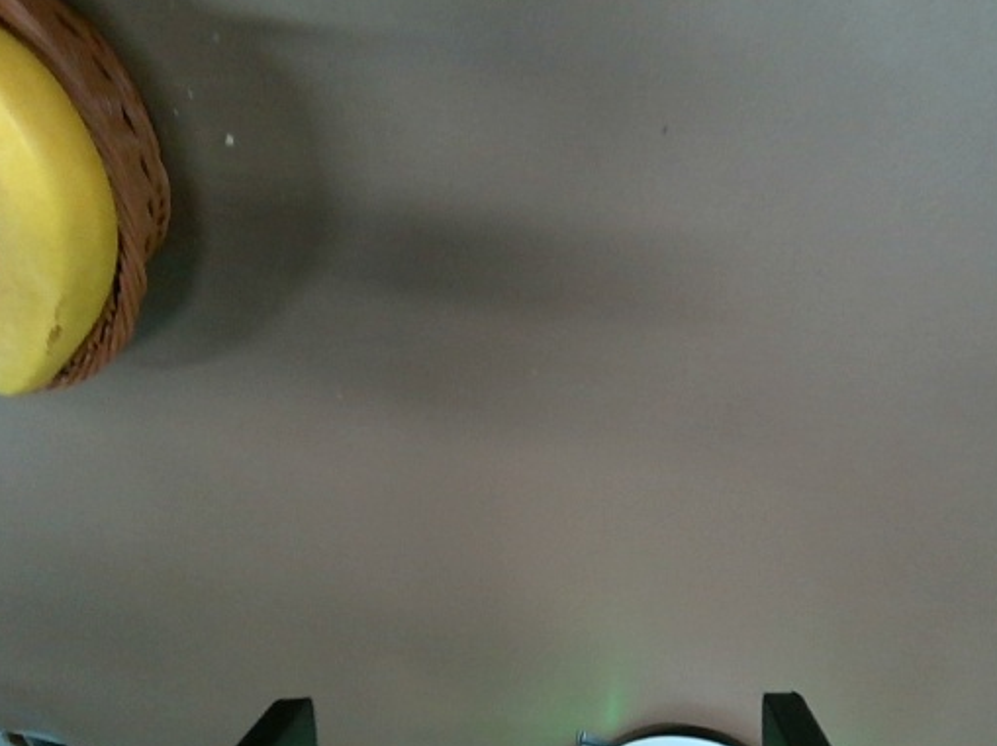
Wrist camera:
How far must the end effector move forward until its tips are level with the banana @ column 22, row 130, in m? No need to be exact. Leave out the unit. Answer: 0.12
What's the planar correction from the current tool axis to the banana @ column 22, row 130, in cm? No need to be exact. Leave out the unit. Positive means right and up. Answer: -19, 15
